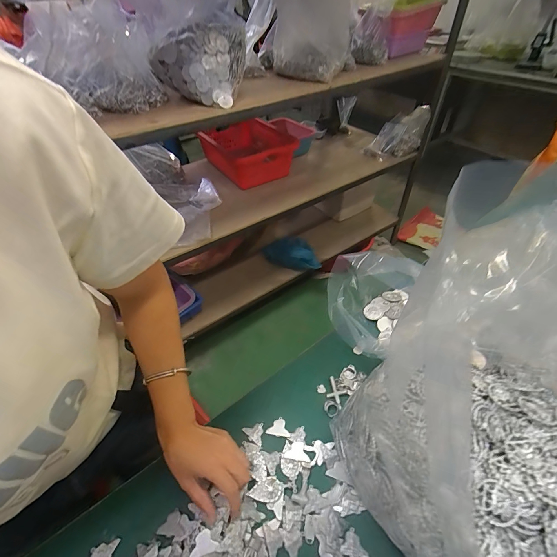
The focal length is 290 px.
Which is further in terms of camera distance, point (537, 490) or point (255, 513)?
point (255, 513)

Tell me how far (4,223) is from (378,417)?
36.2cm

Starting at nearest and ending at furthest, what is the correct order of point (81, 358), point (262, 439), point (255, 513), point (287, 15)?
1. point (81, 358)
2. point (255, 513)
3. point (262, 439)
4. point (287, 15)

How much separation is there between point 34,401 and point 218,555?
293mm

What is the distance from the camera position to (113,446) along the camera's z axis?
18.21 inches

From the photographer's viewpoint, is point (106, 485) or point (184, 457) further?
point (106, 485)

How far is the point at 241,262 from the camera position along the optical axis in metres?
1.411

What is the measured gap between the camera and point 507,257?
0.487 metres

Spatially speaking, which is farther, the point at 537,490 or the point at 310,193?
the point at 310,193

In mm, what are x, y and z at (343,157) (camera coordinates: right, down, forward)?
(298, -553, 1322)

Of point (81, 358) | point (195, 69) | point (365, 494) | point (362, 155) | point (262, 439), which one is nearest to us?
point (81, 358)

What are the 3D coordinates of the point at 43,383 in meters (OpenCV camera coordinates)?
(-0.155, 0.069, 0.191)

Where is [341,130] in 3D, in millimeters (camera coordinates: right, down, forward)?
(327, -763, 1498)

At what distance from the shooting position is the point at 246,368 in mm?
1353

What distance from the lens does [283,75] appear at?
97.2 cm

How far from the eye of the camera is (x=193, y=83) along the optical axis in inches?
29.43

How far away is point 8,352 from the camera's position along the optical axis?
16.8 centimetres

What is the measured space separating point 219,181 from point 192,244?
417mm

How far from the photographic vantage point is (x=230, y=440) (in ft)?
1.265

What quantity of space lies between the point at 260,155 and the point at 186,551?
1021mm

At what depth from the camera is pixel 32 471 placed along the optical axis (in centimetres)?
20.6

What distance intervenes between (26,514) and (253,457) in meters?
0.332

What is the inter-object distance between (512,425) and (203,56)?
0.934 metres
